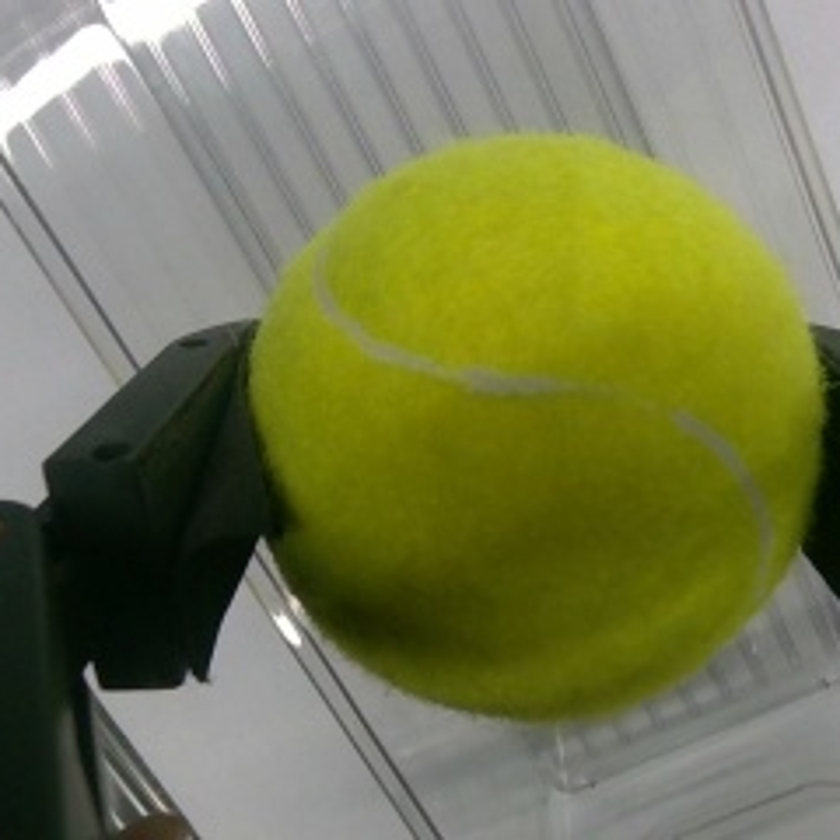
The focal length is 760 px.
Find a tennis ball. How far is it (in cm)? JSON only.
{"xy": [540, 421], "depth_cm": 6.5}
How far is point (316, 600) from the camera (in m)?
0.079
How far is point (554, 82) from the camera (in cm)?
16.4
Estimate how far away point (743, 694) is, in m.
0.208
